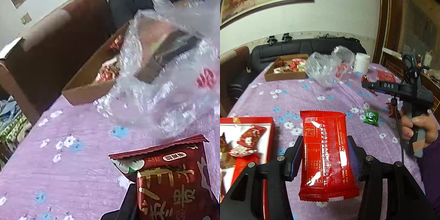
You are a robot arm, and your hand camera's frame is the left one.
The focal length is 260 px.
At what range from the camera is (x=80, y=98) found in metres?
0.483

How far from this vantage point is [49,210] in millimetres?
305

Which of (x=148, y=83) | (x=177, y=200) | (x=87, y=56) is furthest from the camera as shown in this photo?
(x=87, y=56)

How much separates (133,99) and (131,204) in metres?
0.185

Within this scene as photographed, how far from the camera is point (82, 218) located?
260mm

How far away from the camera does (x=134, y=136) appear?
1.038 ft

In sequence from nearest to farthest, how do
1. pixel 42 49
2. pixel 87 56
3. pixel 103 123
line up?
pixel 103 123 < pixel 42 49 < pixel 87 56

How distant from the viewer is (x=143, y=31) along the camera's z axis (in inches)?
12.55

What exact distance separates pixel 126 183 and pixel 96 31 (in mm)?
1652

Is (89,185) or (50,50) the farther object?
(50,50)

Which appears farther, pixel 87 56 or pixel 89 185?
pixel 87 56

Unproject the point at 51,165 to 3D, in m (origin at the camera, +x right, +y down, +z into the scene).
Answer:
(-0.093, 0.083, 0.384)

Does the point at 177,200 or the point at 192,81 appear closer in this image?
the point at 177,200

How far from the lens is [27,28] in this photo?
2623 millimetres

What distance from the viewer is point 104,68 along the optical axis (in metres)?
0.563

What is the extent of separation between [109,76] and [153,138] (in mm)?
229

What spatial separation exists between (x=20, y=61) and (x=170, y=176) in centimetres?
139.8

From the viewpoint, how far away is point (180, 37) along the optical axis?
0.313 meters

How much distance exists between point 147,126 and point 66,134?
201mm

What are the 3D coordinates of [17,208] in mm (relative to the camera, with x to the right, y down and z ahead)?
(-147, 141, 350)

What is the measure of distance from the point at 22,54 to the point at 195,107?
4.284 ft

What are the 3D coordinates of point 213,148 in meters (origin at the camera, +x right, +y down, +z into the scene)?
(0.096, 0.036, 0.223)

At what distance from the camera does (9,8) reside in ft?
8.374
